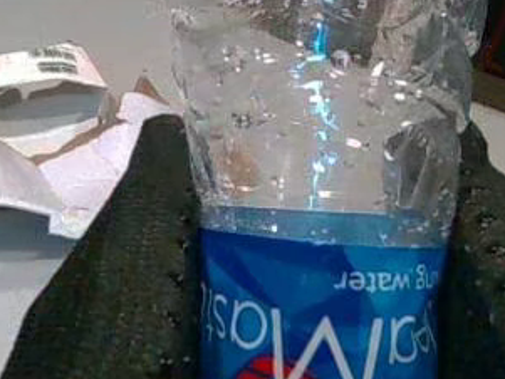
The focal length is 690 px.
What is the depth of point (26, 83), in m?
0.40
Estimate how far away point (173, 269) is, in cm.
6.2
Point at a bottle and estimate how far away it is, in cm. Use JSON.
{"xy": [314, 128], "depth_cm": 6.9}
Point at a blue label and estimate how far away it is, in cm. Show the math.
Pixel: (319, 332)
Endpoints: (202, 364), (435, 364)
Span in the image = 435 − 202 = 233 px
True span ≈ 2.3 cm
Depth = focal length × true span ÷ span in the image = 690 × 2.3 ÷ 233 = 6.8 cm
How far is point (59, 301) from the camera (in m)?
0.06
